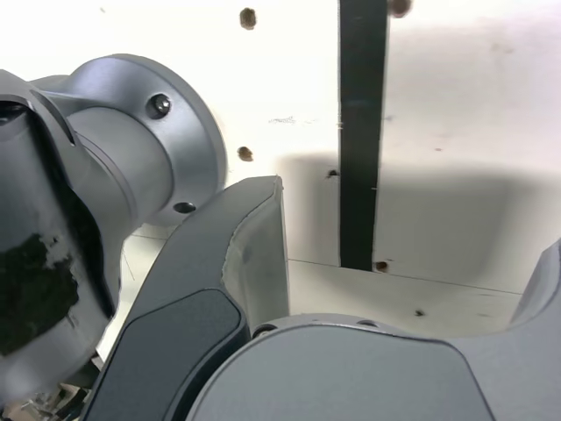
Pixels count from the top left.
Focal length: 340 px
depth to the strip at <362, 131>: 6.5 inches.
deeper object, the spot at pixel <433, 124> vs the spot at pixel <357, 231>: The spot at pixel <357, 231>.
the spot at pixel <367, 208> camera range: 7.3 inches.
